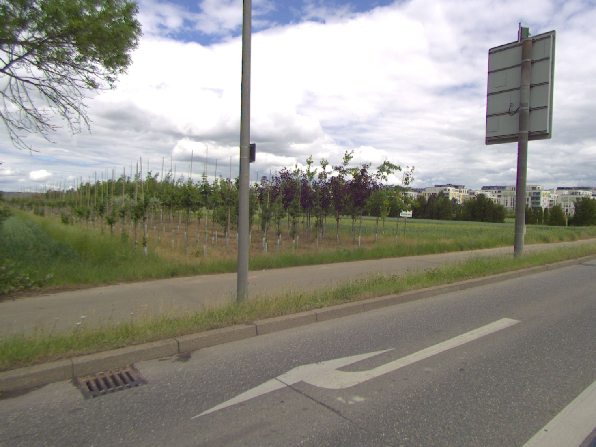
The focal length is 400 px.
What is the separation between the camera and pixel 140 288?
9786 mm

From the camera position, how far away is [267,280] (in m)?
11.4

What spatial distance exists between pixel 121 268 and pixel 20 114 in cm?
477

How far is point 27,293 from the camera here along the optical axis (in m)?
8.84

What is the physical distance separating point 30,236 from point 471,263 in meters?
20.3

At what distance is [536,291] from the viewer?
8048 mm

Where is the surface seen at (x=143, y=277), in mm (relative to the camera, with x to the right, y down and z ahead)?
(-4287, 1452, 11306)

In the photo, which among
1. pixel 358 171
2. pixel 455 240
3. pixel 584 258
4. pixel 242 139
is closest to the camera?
pixel 242 139

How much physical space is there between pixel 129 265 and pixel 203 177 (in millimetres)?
5475

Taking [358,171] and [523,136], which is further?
[358,171]

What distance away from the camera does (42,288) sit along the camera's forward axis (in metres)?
9.45

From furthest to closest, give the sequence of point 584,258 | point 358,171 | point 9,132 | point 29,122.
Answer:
point 358,171
point 584,258
point 29,122
point 9,132

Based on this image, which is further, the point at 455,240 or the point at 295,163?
the point at 295,163

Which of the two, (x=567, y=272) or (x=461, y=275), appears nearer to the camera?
(x=461, y=275)

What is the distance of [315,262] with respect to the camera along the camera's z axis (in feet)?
51.7

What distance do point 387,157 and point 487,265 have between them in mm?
17195

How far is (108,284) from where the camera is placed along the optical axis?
10.2 metres

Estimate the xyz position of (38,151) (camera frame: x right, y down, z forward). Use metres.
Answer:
(-5.93, -1.59, 9.23)

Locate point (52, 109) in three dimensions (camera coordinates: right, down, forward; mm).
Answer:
(-6102, -2735, 10056)

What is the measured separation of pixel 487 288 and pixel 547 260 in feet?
15.4

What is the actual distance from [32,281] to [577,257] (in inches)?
621

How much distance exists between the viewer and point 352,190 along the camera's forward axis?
24.4 m

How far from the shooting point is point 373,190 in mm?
27372
